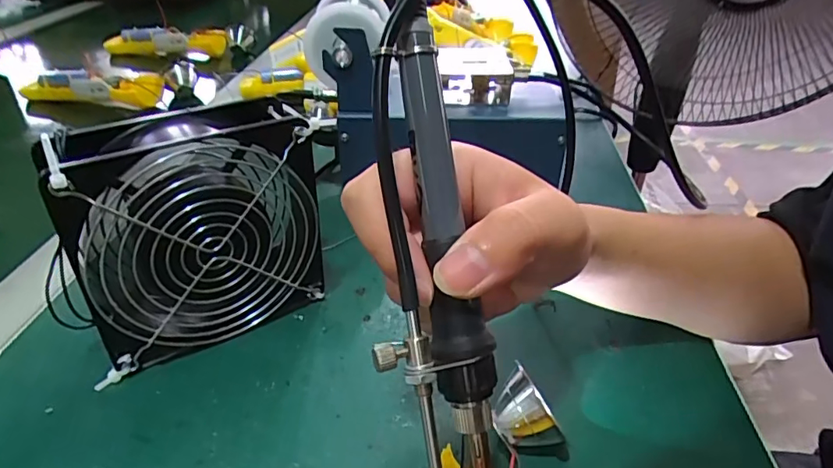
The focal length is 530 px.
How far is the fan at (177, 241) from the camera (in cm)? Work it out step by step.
Edge pixels: (45, 285), (320, 234)
Real span ~ 15.1 cm
Apparent span = sqrt((320 - 45)**2 + (285 - 234)**2) = 280 px
Distance from the camera = focal length * real span / apparent span = 530 * 15.1 / 280 = 28.6 cm
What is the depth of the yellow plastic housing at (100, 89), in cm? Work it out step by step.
Edge pixels: (20, 88), (163, 93)
Real span ~ 16.5 cm
Apparent span = sqrt((163 - 20)**2 + (93 - 88)**2) = 143 px
Distance from the camera = focal length * real span / apparent span = 530 * 16.5 / 143 = 61.2 cm
